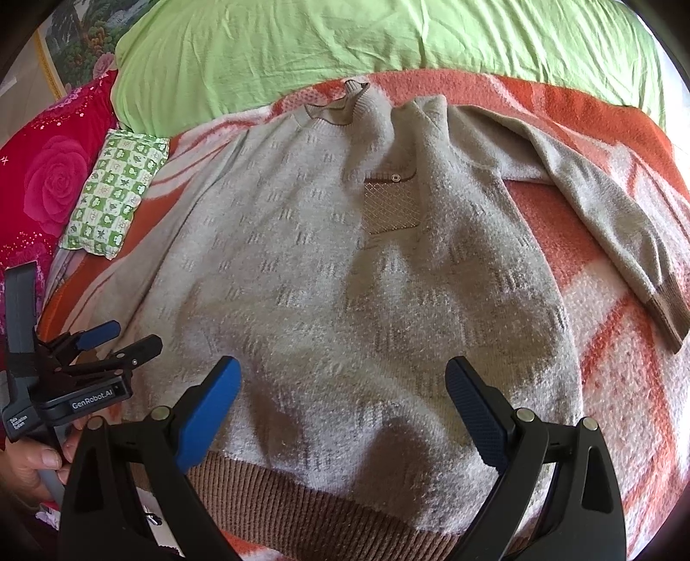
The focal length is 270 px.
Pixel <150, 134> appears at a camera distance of 51 centimetres.
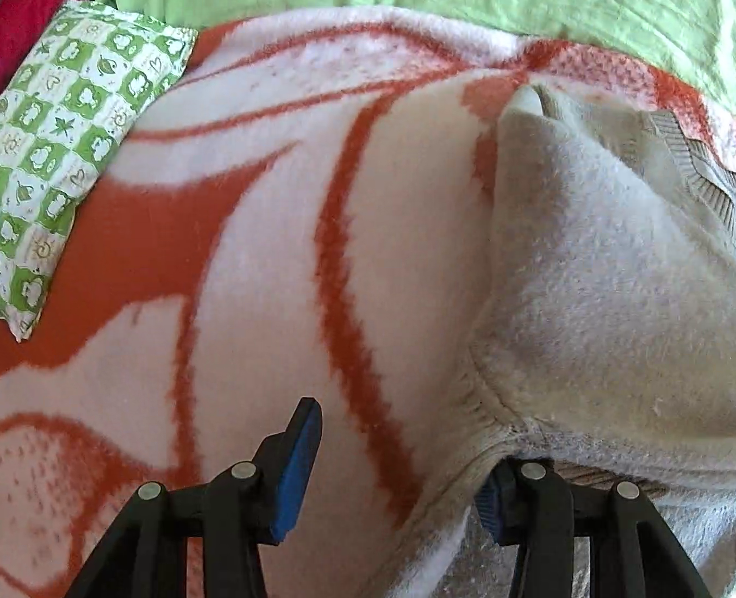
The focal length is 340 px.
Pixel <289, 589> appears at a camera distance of 10 centimetres.
